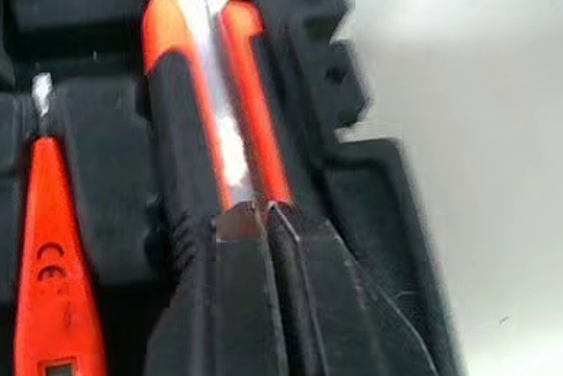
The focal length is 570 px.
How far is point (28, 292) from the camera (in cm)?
11.7
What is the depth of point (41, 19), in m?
0.146
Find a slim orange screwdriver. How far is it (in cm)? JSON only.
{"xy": [58, 321], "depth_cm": 11.5}
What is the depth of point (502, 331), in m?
0.140
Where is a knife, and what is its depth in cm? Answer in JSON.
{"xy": [200, 105], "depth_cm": 13.3}
